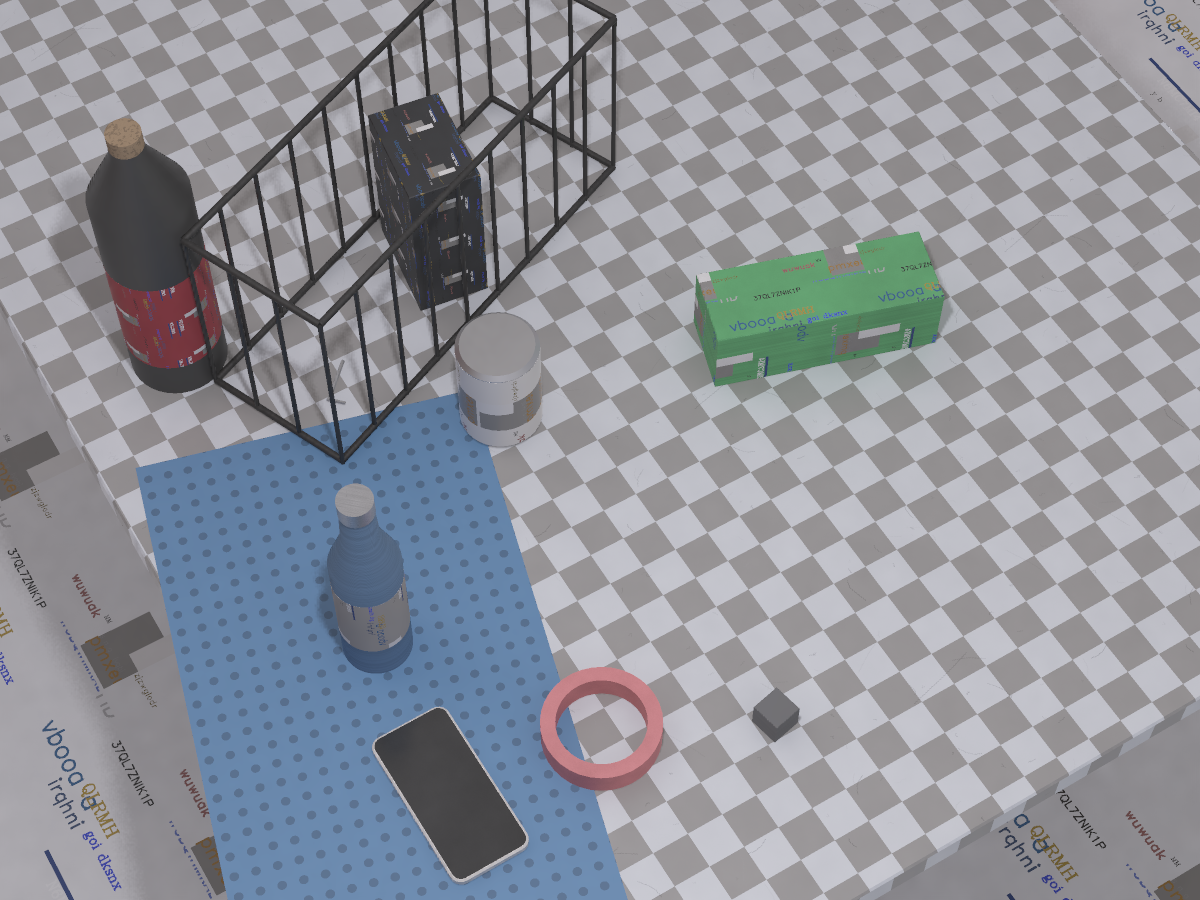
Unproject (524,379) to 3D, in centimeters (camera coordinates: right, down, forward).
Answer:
(-6.5, -6.0, 206.8)

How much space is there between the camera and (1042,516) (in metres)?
2.110

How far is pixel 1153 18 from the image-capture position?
3334 mm

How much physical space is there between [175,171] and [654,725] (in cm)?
60.4

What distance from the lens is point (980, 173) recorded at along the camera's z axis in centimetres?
231.6

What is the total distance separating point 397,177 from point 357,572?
1.291ft

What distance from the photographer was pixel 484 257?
2201 millimetres

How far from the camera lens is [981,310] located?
222.9cm

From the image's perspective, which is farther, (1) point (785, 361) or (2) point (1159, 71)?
(2) point (1159, 71)

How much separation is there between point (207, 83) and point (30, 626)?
773mm

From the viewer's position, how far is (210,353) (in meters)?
2.143

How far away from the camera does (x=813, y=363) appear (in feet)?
7.182

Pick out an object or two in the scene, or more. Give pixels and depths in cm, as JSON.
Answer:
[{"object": "phone", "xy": [450, 795], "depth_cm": 195.7}]

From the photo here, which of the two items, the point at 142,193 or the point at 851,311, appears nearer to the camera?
the point at 142,193

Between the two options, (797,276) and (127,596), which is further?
(127,596)

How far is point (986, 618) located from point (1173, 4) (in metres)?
1.571

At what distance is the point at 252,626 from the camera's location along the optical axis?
80.72 inches

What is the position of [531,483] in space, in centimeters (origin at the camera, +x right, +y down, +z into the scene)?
(-6.0, 3.0, 212.8)
